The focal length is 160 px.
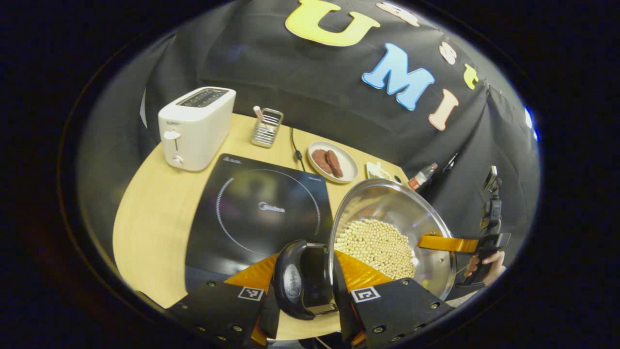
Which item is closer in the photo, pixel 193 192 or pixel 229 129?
pixel 193 192

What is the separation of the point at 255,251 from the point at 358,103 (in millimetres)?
710

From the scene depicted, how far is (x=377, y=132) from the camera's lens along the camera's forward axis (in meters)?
0.723

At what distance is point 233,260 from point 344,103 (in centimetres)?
70.7

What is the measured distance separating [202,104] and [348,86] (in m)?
0.554

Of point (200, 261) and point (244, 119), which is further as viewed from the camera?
point (244, 119)

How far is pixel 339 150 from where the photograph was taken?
2.084 ft

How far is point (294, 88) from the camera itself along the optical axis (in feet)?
1.695

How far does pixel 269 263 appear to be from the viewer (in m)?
0.104

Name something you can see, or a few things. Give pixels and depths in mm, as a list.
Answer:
- pot [387,228]: 239 mm
- induction cooktop [261,208]: 281 mm

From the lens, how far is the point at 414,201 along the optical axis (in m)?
0.236

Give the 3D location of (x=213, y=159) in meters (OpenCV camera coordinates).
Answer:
(-0.270, -0.059, 0.369)

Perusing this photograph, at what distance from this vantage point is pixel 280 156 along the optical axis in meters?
0.495

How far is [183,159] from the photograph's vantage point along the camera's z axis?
26.8 cm

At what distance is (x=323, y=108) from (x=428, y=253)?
0.670m

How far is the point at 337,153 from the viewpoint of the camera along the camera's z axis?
0.634 m

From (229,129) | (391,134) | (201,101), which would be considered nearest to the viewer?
(201,101)

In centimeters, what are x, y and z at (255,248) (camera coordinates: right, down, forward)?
(-9.0, 13.2, 22.0)
